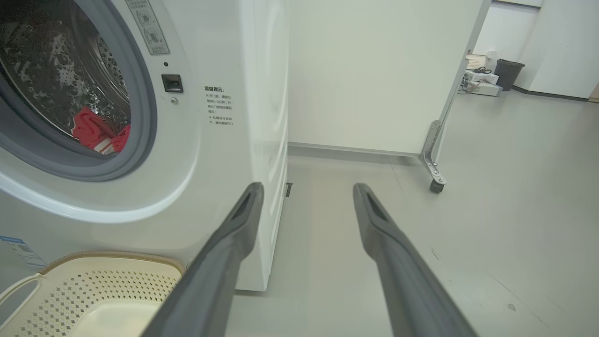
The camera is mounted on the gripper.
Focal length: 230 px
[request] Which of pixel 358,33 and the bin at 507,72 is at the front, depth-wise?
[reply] pixel 358,33
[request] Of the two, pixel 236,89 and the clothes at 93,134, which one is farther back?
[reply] the clothes at 93,134
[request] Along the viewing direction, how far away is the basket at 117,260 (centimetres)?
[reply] approx. 41 cm
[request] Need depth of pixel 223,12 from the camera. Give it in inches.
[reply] approx. 8 in
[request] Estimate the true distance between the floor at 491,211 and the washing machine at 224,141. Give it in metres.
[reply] approx. 0.90 m
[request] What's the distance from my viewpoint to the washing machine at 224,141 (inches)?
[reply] approx. 11 in
